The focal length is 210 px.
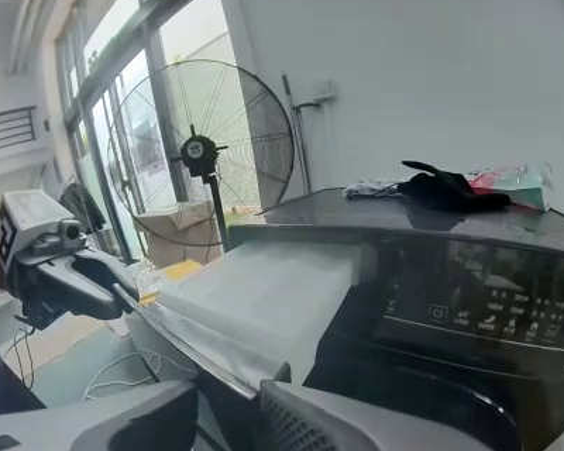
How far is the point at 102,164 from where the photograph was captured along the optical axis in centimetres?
234.0

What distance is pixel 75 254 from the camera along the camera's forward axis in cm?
17.0

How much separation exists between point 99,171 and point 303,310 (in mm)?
3456

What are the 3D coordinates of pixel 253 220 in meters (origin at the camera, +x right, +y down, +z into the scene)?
(-0.046, -0.009, 0.349)

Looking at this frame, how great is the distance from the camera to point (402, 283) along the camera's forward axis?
0.217 meters

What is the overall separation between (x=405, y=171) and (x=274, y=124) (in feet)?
1.974

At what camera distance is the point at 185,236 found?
1.271 meters

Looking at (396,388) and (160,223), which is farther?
(160,223)

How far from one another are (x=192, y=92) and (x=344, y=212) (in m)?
1.692

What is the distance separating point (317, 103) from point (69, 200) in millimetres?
3239

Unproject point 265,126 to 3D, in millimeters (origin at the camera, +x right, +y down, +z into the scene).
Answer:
(-63, -488, 1040)

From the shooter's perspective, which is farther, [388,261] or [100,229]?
[100,229]

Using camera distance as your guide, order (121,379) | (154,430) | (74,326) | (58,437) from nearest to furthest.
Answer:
(58,437)
(154,430)
(121,379)
(74,326)

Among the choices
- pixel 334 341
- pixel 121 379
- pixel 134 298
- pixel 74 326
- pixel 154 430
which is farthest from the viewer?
pixel 74 326

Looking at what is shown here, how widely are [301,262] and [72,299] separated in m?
0.251

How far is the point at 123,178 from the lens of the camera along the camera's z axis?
6.892ft

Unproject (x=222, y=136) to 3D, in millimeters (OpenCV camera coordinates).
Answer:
(-340, -558, 1259)

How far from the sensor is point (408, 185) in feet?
1.264

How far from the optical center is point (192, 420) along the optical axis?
2.71 inches

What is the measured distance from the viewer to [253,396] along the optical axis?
0.079 meters

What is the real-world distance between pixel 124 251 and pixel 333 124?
10.332ft

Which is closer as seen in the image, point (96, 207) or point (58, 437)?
point (58, 437)

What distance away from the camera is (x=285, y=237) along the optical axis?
29.7 centimetres
